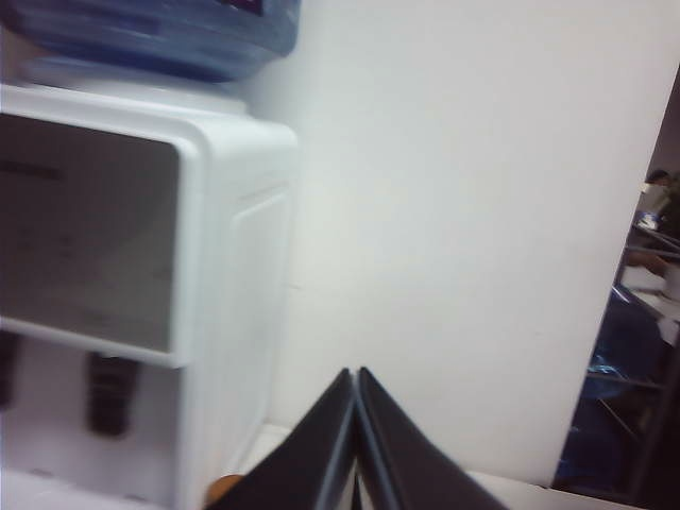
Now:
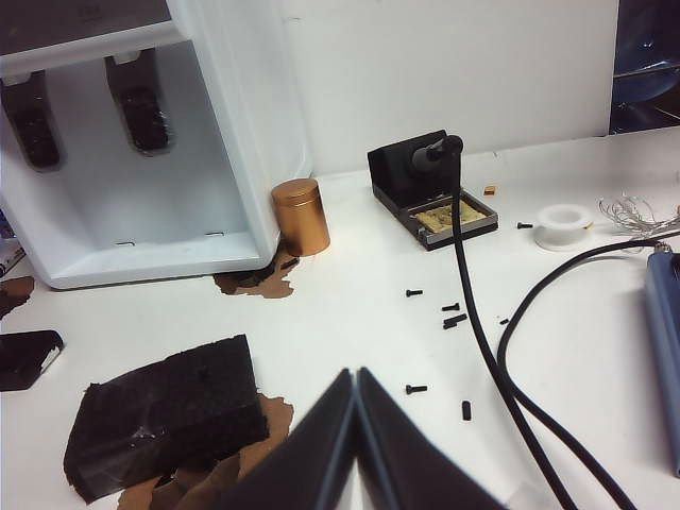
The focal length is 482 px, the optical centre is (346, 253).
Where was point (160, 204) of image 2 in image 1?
[92, 457]
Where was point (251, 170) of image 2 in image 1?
[194, 479]
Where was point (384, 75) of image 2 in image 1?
[360, 359]
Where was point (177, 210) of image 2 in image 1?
[107, 469]
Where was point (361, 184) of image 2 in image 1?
hidden
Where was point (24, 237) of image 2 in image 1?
out of view
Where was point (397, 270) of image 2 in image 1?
out of view
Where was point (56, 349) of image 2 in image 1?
out of view
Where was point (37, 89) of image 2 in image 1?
[15, 337]
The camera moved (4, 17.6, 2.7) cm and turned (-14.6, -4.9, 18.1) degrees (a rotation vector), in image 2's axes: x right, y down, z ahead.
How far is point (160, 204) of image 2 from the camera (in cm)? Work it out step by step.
Same point in image 1: (92, 457)
Lens distortion: small
Corrected for the turn = (92, 457) rotated by (14.6, 4.9, -18.1) degrees = (209, 374)
Disparity in y = 374 - 204 = 170 px
Pixels from centre = 374 - 253 = 121 px
Depth = (focal length * move down - pixels from centre * move ahead) / disparity = (482 * 17.6 - 121 * 2.7) / 170 = (8483.2 - 326.7) / 170 = 8156.5 / 170 = 48.0 cm
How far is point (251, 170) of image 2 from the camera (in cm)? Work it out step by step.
Same point in image 1: (194, 479)
Lens distortion: small
Corrected for the turn = (194, 479) rotated by (14.6, 4.9, -18.1) degrees = (300, 367)
Disparity in y = 367 - 170 = 197 px
Pixels from centre = 367 - 253 = 114 px
Depth = (focal length * move down - pixels from centre * move ahead) / disparity = (482 * 17.6 - 114 * 2.7) / 197 = (8483.2 - 307.8) / 197 = 8175.4 / 197 = 41.5 cm
